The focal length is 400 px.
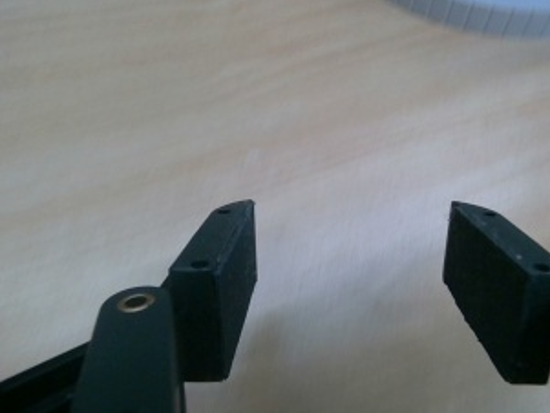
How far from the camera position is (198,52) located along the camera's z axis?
198 millimetres

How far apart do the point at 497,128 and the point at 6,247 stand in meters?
0.191

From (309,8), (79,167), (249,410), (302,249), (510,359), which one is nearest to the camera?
(510,359)

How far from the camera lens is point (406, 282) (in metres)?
0.125

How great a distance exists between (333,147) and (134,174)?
0.077 meters

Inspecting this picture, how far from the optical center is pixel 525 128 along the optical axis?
0.161 metres

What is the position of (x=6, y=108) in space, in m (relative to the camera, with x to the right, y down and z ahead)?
(-0.112, -0.041, 0.178)

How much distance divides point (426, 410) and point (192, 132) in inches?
5.11

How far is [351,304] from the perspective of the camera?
0.400 feet

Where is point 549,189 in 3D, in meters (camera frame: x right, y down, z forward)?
(0.106, -0.007, 0.143)

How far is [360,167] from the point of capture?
6.01 inches

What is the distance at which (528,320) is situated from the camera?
0.066m

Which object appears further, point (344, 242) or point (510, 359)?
point (344, 242)

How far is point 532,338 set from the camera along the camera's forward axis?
0.220 ft

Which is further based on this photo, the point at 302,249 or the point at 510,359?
the point at 302,249

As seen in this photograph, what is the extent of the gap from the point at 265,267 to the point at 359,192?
1.78 inches

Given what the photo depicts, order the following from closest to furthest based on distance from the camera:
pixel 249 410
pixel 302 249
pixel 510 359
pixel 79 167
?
pixel 510 359, pixel 249 410, pixel 302 249, pixel 79 167

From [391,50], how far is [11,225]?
7.05 inches

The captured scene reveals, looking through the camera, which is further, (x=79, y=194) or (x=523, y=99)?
(x=523, y=99)

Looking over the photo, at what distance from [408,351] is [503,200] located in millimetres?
71

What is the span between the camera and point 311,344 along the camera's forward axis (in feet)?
0.379

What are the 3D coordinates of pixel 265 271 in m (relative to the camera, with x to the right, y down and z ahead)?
(-0.003, 0.021, 0.130)

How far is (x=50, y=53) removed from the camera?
19.9 cm
